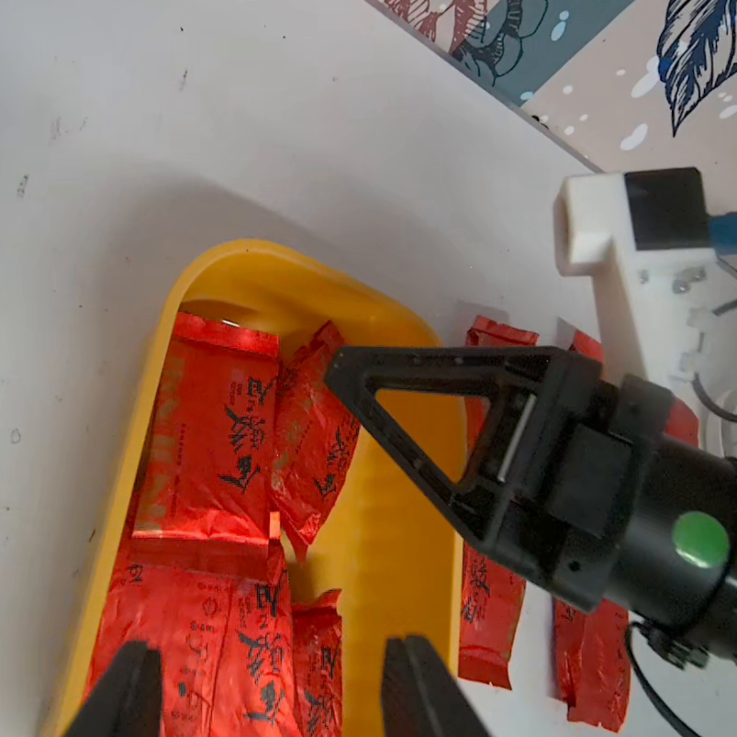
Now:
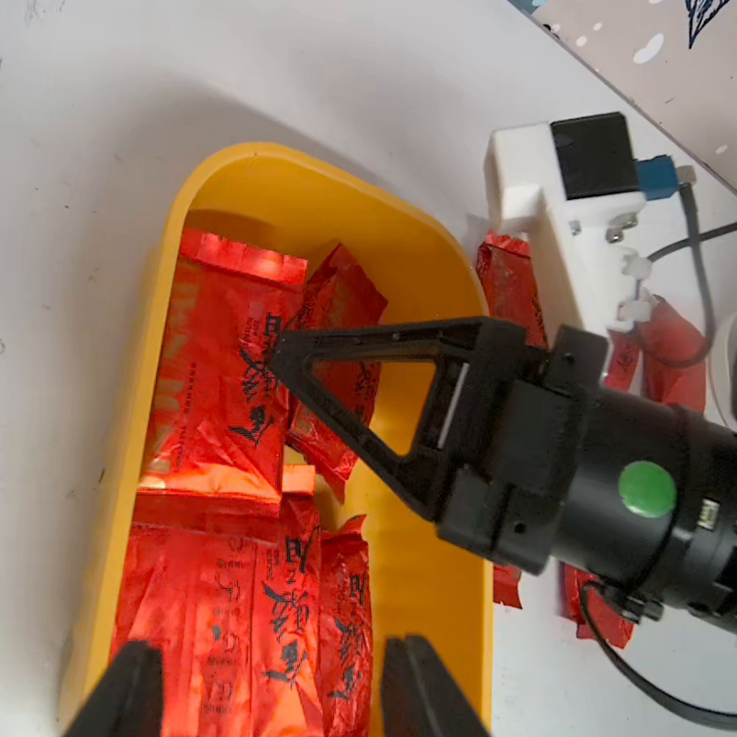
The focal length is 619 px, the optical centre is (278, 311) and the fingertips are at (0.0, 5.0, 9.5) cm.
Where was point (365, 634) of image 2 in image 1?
[334, 708]
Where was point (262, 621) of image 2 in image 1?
[237, 668]
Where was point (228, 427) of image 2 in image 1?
[217, 475]
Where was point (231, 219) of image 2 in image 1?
[222, 306]
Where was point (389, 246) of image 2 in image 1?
[370, 328]
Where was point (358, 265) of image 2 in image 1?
[342, 340]
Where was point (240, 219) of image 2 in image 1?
[229, 307]
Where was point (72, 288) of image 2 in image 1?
[82, 380]
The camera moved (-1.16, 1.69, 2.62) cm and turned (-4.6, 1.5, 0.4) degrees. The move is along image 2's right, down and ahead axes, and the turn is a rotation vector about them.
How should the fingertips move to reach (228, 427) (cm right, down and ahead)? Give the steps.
Same point in image 1: (217, 475)
Lens distortion: small, but non-square pixels can throw off triangulation
Depth ≈ 23.0 cm
Right of the camera ≈ -1.9 cm
Down from the camera ≈ 4.0 cm
From the fingertips = (right, down, depth) − fingertips = (-1.9, 4.0, 23.0) − (0.0, 5.0, 9.5) = (-1.9, -1.0, 13.5) cm
Would closing now pinch that exact spot? no
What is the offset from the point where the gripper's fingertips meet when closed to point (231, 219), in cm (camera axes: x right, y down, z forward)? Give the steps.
Same point in image 1: (222, 306)
Lens distortion: small, but non-square pixels can throw off triangulation
Depth ≈ 28.1 cm
Right of the camera ≈ -2.1 cm
Down from the camera ≈ -3.9 cm
From the fingertips = (right, down, depth) − fingertips = (-2.1, -3.9, 28.1) − (0.0, 5.0, 9.5) = (-2.1, -8.9, 18.6) cm
Would closing now pinch that exact spot? no
